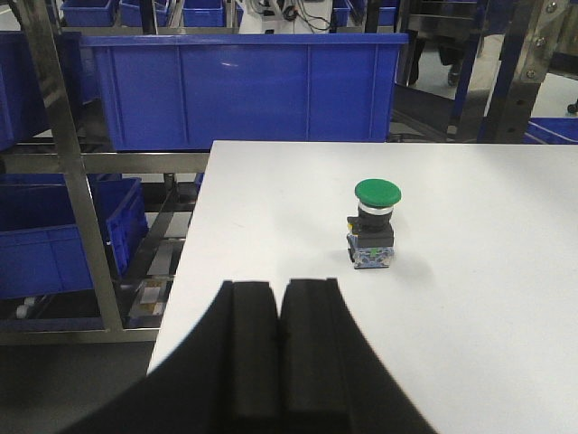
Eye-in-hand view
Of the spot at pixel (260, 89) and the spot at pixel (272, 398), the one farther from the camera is the spot at pixel (260, 89).
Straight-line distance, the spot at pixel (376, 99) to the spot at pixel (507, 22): 20.3 cm.
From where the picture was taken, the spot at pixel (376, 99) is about 67.5 cm away.
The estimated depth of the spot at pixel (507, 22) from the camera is 63.1 cm.
